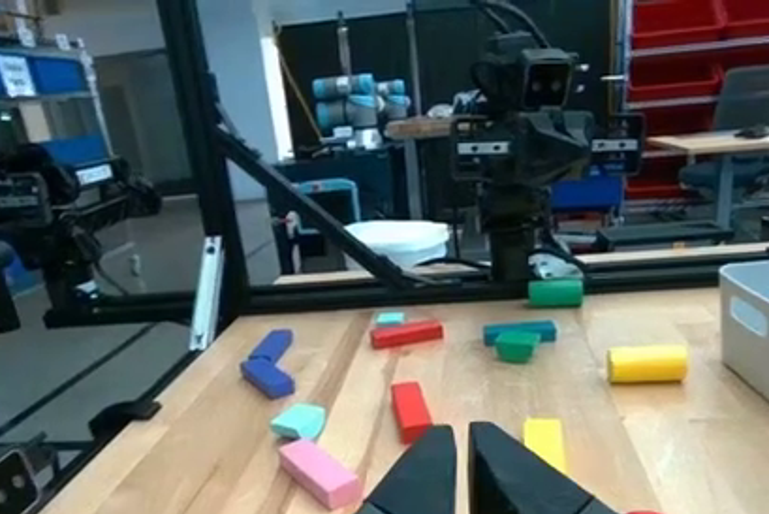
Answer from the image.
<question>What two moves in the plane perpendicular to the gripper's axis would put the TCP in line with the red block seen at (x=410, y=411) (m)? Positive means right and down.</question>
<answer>[-0.002, 0.162]</answer>
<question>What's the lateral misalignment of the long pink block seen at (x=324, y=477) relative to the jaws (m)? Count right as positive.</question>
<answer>-0.061</answer>
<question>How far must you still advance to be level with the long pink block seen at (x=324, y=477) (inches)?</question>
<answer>9.8</answer>
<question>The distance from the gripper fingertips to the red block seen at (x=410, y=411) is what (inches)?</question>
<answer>14.5</answer>
